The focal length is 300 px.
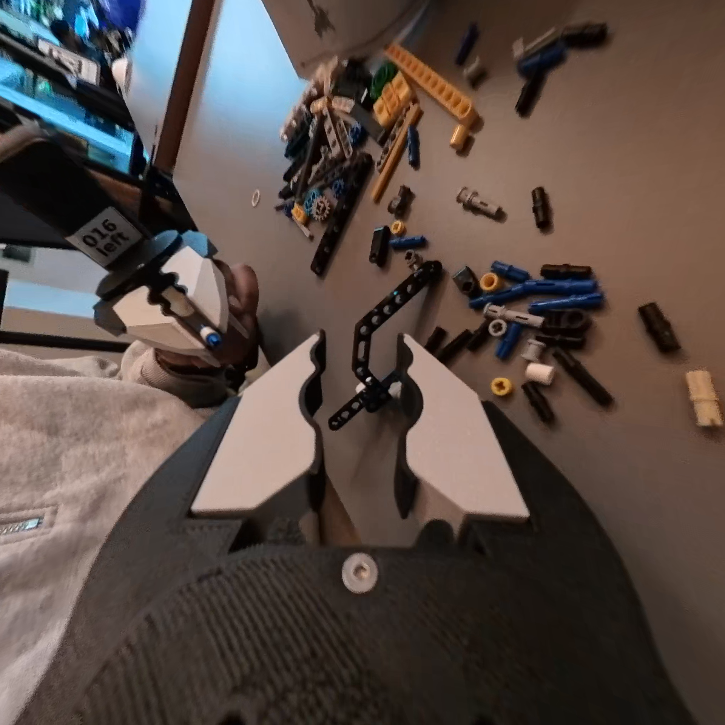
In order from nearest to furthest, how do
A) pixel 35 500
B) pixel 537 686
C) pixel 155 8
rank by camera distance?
pixel 537 686 → pixel 35 500 → pixel 155 8

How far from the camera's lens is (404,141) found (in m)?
0.185

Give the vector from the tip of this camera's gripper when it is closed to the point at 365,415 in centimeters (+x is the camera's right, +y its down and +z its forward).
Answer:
(0.2, 4.7, 3.8)

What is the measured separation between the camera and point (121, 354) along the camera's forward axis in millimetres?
709

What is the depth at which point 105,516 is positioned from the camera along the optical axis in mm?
224

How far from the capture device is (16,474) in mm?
214

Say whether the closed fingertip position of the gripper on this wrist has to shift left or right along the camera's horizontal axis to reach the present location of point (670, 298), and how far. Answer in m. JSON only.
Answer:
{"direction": "right", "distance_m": 0.100}

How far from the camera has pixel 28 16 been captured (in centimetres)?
333.0

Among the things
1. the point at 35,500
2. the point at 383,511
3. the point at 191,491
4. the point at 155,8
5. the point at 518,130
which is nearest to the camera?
the point at 191,491

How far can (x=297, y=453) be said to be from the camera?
0.246ft

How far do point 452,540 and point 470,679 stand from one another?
0.066 ft

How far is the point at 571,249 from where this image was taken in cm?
12.0

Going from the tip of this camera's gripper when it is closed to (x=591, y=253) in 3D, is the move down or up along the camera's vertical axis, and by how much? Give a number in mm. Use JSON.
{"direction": "up", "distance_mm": 27}

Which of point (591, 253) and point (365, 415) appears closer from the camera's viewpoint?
point (591, 253)

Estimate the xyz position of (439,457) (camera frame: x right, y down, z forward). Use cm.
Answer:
(1.9, 2.3, 7.4)

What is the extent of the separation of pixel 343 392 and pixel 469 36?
8.13 inches

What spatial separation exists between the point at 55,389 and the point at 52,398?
0.035 ft

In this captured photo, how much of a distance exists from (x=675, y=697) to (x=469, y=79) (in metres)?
0.222

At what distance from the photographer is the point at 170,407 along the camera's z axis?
0.967 ft

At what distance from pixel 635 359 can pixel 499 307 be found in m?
0.050

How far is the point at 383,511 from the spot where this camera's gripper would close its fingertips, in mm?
103

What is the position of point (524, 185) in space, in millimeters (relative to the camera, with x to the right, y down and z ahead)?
(72, -78, 135)

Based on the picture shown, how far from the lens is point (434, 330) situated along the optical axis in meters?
0.155

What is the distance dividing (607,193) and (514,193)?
3.6cm

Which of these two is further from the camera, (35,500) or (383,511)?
(35,500)

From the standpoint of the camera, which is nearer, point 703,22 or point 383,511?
point 703,22

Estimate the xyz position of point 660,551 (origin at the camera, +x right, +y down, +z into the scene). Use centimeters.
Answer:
(9.3, 5.9, 9.5)
